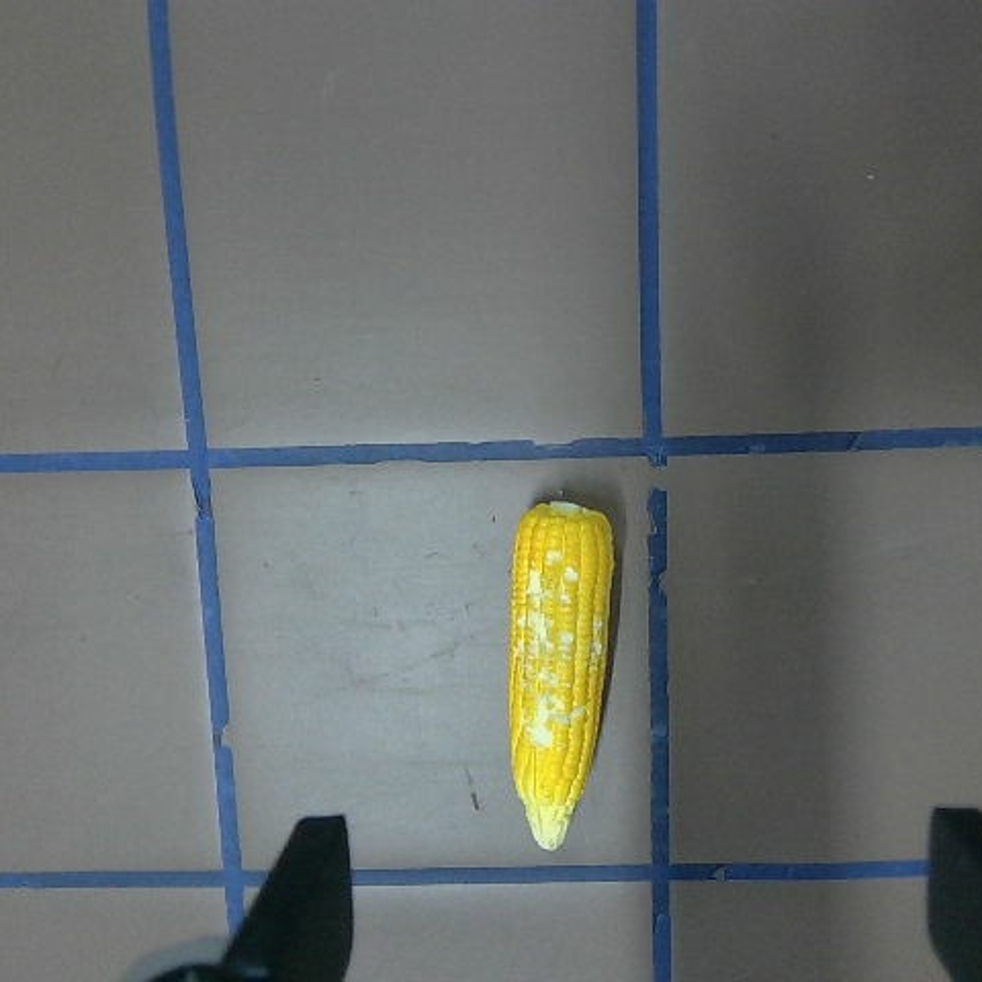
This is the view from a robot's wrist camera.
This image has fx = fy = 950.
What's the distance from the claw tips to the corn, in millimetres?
292 millimetres

